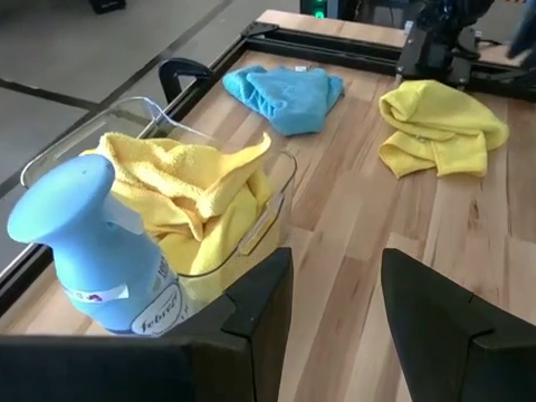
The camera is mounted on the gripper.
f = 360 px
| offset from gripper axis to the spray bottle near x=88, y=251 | left: 124 millimetres and down: 31 millimetres |
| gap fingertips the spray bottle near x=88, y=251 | 145 millimetres |
